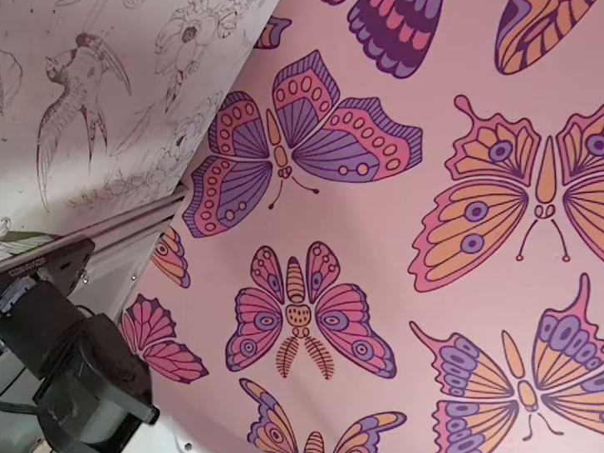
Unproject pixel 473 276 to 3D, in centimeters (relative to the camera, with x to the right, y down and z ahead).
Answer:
(17.0, 4.8, 65.5)

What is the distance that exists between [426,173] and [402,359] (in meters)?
0.203

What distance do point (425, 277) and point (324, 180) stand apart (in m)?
0.148

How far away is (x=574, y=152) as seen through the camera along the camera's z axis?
1.996 ft

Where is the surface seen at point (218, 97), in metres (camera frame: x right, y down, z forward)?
(-0.097, -0.135, 0.619)

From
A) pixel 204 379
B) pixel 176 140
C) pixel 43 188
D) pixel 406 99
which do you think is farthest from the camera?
pixel 204 379

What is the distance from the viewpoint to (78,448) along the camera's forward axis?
1.292ft

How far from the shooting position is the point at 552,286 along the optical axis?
2.093 ft

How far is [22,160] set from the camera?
13.82 inches

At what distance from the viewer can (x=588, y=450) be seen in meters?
0.661

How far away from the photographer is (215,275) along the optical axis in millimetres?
741

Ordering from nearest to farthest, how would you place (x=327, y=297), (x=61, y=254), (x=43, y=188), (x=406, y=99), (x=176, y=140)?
(x=43, y=188) → (x=61, y=254) → (x=176, y=140) → (x=406, y=99) → (x=327, y=297)

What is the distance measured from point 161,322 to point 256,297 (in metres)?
0.153

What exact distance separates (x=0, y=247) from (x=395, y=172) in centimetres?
42.3

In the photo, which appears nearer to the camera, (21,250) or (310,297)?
(21,250)

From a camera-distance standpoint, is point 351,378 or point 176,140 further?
point 351,378

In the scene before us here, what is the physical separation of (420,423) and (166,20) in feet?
1.692

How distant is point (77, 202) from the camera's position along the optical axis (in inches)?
18.20

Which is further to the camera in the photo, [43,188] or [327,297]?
[327,297]

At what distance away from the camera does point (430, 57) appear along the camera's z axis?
621 mm

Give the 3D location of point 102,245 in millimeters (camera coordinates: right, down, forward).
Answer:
(-217, 20, 575)

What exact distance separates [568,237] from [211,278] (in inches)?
15.52

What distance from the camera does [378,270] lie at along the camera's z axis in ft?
2.232
